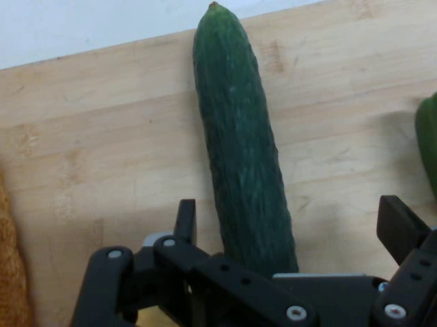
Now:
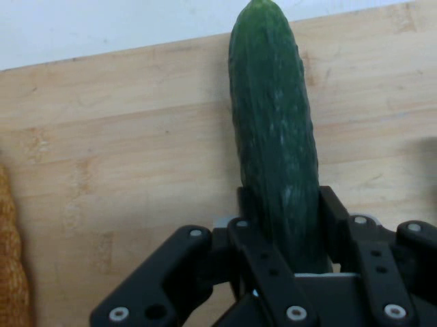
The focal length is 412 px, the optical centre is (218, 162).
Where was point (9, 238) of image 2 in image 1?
[6, 225]
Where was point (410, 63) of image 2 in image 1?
[370, 47]
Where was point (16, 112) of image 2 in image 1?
[4, 111]
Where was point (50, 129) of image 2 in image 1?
[38, 125]
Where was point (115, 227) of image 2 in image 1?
[106, 212]
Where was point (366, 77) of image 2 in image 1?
[330, 61]
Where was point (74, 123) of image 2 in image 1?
[61, 118]
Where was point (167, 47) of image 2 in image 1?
[146, 43]
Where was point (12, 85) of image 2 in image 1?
out of view
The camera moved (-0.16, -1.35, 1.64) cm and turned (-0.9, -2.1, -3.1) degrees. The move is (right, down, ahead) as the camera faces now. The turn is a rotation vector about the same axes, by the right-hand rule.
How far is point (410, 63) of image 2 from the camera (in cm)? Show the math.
Same point in image 1: (370, 47)
Lens distortion: small
Without the rotation = (370, 47) rotated by (0.9, 2.1, 3.1) degrees = (394, 47)
Parallax in x = 394 − 410 = -16 px
Pixels from centre = 394 − 218 = 176 px
Depth = (focal length × move right − pixels from centre × move ahead) ÷ parallax = (412 × (-0.16) − 176 × 1.64) ÷ (-16) = (-65.92 − 288.64) ÷ (-16) = -354.56 ÷ (-16) = 22.2 cm
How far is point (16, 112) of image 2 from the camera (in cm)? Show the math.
Same point in image 1: (4, 111)
Lens distortion: small
Without the rotation = (4, 111) rotated by (0.9, 2.1, 3.1) degrees = (26, 94)
Parallax in y = 94 − 112 = -18 px
Pixels from centre = 94 − 162 = -68 px
Depth = (focal length × move down − pixels from centre × move ahead) ÷ parallax = (412 × (-1.35) − (-68) × 1.64) ÷ (-18) = (-556.2 − (-111.52)) ÷ (-18) = -444.68 ÷ (-18) = 24.7 cm
